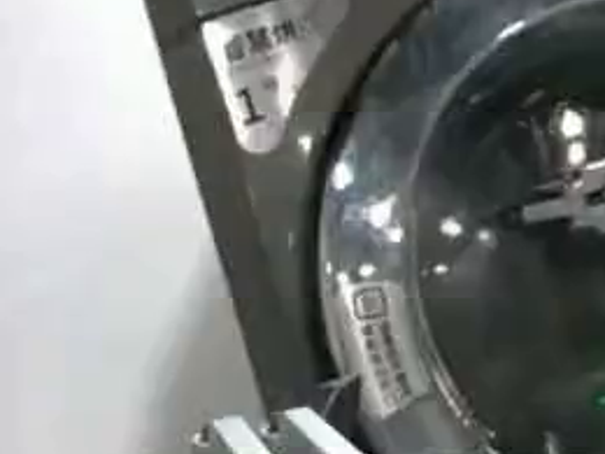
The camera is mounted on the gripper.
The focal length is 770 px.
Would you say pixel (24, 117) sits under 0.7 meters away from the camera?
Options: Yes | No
No

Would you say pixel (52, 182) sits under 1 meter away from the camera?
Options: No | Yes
No

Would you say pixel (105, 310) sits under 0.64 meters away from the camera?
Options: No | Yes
No

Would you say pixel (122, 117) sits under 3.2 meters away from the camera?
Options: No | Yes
Yes

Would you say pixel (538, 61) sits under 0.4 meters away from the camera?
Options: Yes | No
No

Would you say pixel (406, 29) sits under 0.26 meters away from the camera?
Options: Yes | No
No

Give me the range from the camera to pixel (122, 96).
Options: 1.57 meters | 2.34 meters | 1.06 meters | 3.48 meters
1.57 meters

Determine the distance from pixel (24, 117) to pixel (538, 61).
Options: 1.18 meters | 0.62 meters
1.18 meters

